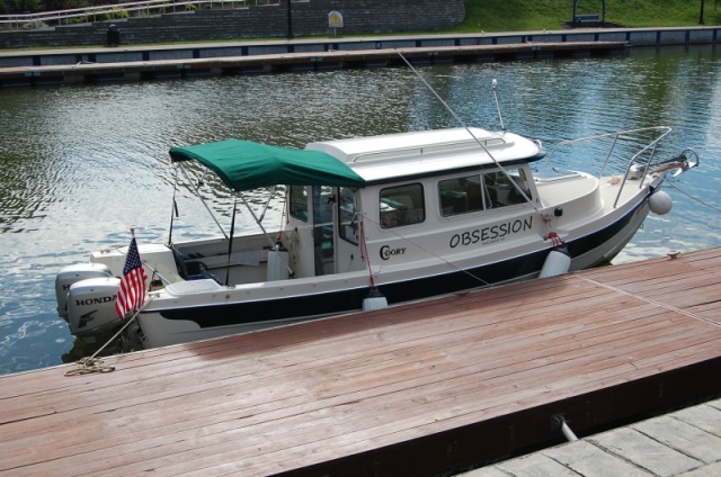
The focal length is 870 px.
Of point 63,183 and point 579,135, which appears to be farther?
point 579,135

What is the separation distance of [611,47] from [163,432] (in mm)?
48805

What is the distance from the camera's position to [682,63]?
154 ft

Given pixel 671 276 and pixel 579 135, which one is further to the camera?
pixel 579 135

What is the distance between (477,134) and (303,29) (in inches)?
1736

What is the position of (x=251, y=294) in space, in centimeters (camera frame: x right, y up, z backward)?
(-138, -71, -1103)

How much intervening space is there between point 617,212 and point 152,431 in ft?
29.3

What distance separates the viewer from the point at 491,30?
59.7 meters

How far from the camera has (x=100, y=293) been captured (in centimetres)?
1089

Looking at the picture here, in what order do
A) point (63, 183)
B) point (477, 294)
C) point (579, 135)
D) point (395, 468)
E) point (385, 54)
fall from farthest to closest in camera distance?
point (385, 54) > point (579, 135) > point (63, 183) > point (477, 294) > point (395, 468)

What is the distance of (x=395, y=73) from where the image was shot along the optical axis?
4269cm

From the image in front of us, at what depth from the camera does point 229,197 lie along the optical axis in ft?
68.0

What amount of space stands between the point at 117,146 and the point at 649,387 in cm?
2053

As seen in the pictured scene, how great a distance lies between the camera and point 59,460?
753 centimetres

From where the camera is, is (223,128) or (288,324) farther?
(223,128)

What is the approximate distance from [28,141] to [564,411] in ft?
74.3

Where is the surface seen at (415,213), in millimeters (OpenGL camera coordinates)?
(752, 349, -11922)

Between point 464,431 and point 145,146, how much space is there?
66.0ft

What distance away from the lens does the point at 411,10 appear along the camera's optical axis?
193 ft

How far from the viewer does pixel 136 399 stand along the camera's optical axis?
865 cm

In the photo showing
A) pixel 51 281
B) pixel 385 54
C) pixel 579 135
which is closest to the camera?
pixel 51 281

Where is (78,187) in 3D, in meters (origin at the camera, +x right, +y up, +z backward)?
(-7.19, 1.31, -22.08)

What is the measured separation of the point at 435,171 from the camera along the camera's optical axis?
11.8 meters
